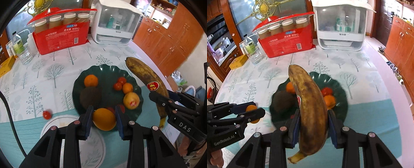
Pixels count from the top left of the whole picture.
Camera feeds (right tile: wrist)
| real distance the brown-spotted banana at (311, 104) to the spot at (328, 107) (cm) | 14.7 |
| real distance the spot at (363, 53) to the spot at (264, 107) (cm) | 54.1 |
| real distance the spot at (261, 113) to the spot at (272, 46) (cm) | 40.8 |
